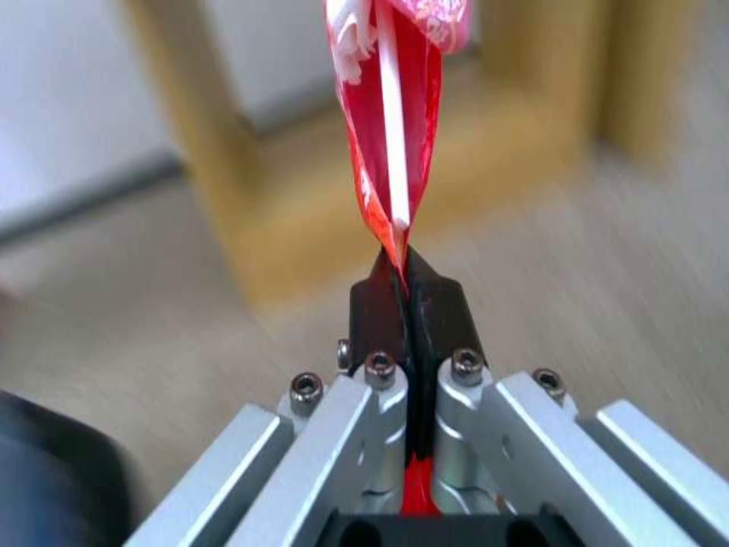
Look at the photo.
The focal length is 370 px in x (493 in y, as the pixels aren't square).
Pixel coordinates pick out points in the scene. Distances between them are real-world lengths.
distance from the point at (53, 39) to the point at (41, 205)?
It comes to 0.372 m.
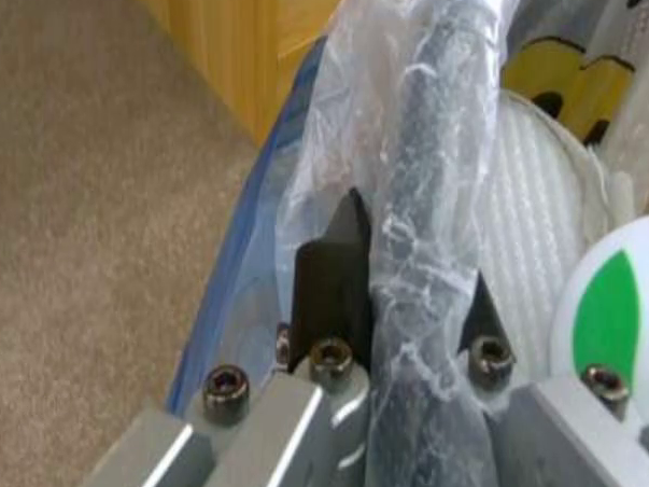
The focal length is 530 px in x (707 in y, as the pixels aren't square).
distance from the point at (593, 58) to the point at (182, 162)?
It comes to 0.473 m.
